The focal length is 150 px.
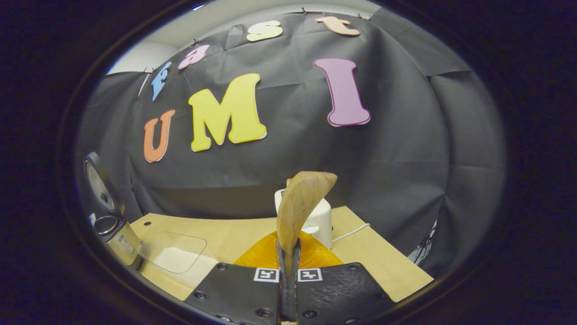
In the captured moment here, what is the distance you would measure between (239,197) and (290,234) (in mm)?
509

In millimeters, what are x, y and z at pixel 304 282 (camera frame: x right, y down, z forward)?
(10, 63, 58)

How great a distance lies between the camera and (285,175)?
0.518 m

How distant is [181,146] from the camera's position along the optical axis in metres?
0.557

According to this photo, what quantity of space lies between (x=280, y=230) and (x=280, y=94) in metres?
0.504

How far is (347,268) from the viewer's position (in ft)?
0.214

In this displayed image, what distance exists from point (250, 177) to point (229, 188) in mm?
107

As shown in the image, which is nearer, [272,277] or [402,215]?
[272,277]

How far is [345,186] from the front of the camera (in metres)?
0.537

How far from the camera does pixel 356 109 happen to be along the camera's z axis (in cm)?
40.3

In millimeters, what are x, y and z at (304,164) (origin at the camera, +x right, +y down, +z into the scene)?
(66, -47, 500)

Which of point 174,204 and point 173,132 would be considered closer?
point 173,132

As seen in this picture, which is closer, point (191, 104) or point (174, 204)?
point (191, 104)

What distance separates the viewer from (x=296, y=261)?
0.279 feet

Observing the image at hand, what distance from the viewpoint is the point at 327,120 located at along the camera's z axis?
438 millimetres

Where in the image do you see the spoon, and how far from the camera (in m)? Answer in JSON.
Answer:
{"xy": [299, 205], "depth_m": 0.101}

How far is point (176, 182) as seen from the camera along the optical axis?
588mm

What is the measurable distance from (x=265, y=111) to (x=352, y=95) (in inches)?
12.04
